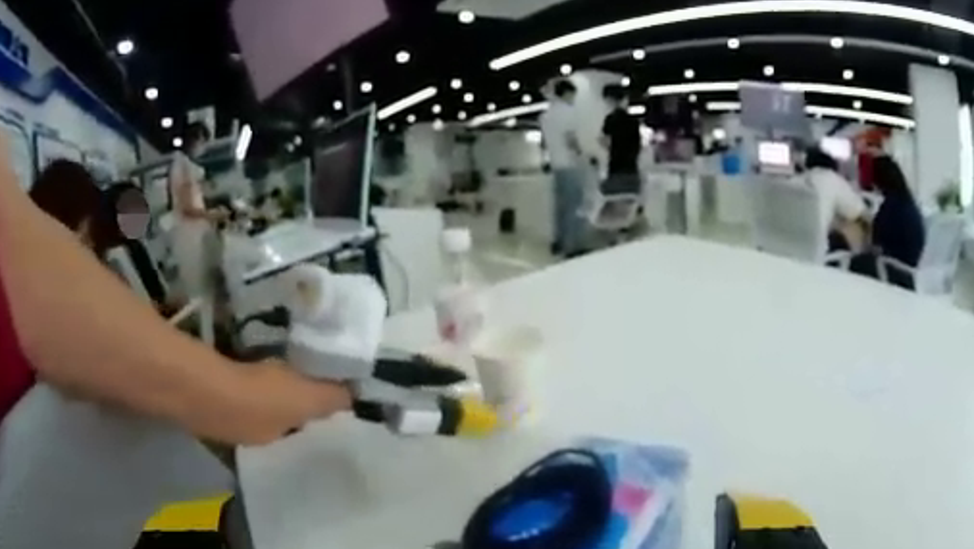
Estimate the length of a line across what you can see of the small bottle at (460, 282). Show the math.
Real size ≈ 12.0 cm
Endpoints: (460, 228), (460, 345)
Size in the image = 345 − 228 = 117 px
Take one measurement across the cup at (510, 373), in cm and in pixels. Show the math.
Real size ≈ 5.6 cm
Endpoints: (478, 373), (539, 373)
Size in the image = 539 − 478 = 61 px
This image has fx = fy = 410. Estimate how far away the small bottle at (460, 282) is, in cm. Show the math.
Distance from the camera = focal length × real size ÷ size in the image = 410 × 12.0 ÷ 117 = 42.1 cm
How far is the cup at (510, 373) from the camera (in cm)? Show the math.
Distance from the camera = focal length × real size ÷ size in the image = 410 × 5.6 ÷ 61 = 37.6 cm
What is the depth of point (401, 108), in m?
4.756
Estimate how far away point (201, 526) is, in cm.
7.6
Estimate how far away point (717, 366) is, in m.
0.428
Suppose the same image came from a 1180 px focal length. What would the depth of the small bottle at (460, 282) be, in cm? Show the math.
Distance from the camera = focal length × real size ÷ size in the image = 1180 × 12.0 ÷ 117 = 121.0 cm
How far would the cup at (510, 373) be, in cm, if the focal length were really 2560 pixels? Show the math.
Distance from the camera = focal length × real size ÷ size in the image = 2560 × 5.6 ÷ 61 = 235.0 cm
